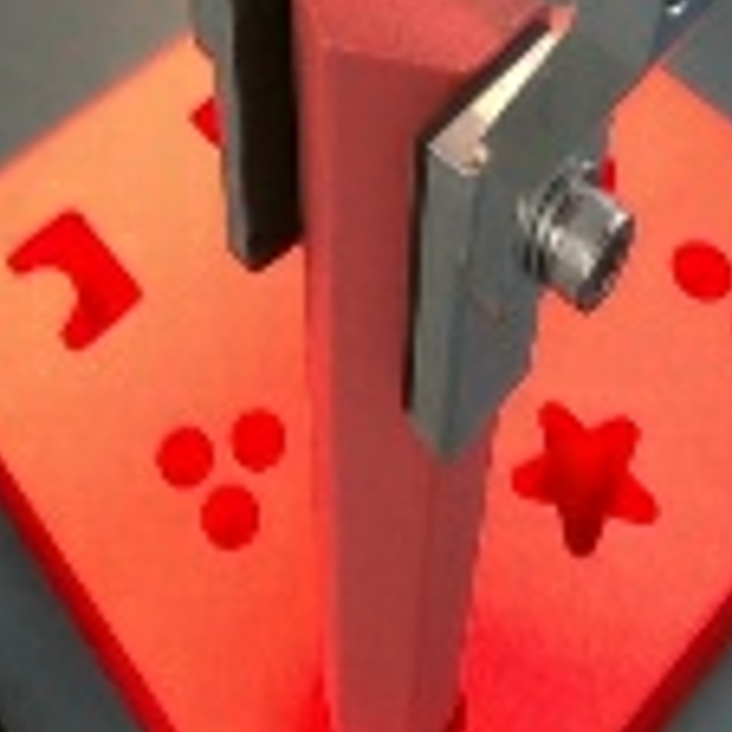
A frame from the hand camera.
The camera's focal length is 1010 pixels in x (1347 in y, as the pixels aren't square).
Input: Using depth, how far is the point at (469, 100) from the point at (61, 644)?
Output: 8.8 inches.
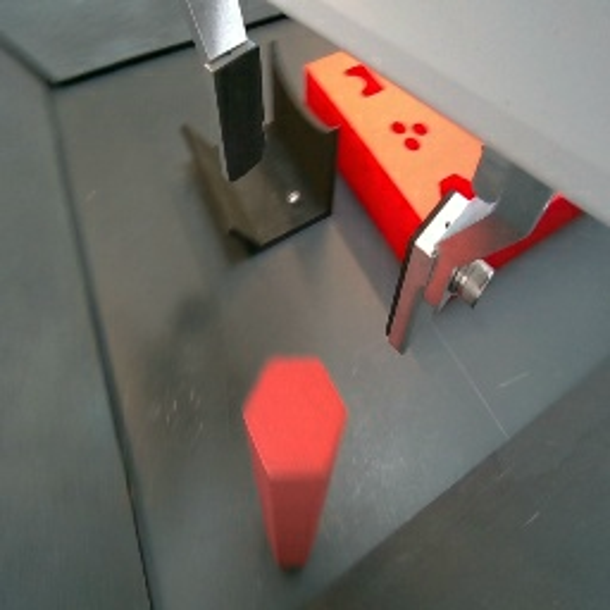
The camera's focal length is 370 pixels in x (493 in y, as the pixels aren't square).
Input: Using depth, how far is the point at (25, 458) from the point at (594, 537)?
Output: 12.0 inches.
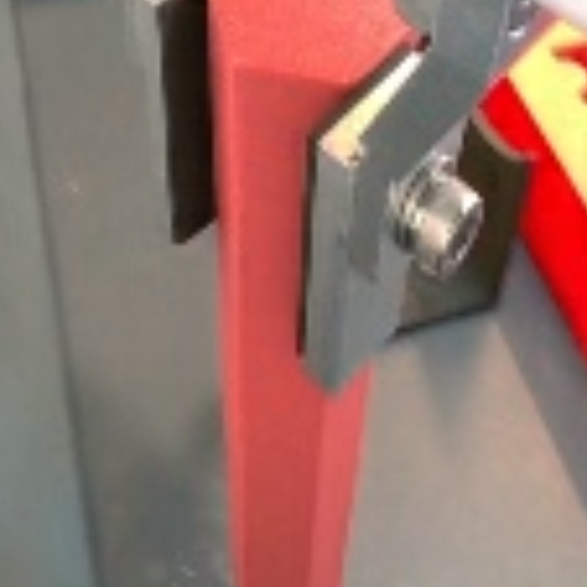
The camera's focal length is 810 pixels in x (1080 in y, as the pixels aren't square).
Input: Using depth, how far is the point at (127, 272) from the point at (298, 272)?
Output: 12.2 inches.
